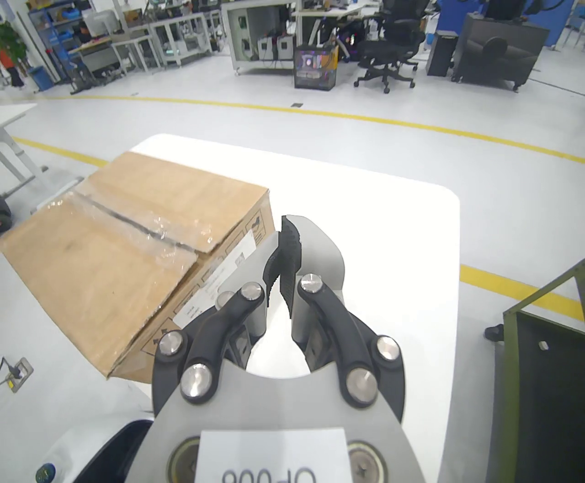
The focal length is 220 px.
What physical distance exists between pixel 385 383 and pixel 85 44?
5.96 meters

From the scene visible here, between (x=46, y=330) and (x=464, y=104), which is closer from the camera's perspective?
(x=46, y=330)

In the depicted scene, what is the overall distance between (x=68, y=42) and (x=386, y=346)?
6357mm

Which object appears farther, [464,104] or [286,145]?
[464,104]

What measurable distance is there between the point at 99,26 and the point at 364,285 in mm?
5994

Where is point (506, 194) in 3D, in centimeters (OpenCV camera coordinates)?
(141.6, -25.7, 128.8)

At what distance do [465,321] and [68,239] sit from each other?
1215mm

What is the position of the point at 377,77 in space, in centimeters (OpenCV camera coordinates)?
(119.9, -202.0, 268.7)

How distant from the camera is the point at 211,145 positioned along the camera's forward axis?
70.4cm

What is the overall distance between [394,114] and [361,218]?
7.088 feet

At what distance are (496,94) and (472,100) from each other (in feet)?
1.57

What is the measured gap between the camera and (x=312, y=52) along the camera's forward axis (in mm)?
2385

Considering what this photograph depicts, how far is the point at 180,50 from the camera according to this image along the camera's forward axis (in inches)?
149.91

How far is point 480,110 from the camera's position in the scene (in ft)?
6.64

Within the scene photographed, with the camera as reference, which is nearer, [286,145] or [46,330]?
[46,330]

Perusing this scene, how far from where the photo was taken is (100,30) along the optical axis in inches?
138.66

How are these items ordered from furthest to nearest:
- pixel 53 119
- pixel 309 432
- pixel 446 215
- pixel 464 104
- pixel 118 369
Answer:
pixel 53 119 > pixel 464 104 > pixel 446 215 > pixel 118 369 > pixel 309 432

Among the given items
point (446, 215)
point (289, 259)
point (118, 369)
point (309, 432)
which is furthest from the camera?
point (446, 215)

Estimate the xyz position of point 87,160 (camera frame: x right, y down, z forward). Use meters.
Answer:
(-1.868, -0.707, 2.004)

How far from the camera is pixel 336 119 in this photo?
206.5cm

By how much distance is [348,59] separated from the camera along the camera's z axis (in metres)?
3.19

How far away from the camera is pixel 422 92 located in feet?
7.72

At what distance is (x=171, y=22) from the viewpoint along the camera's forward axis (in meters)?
3.52
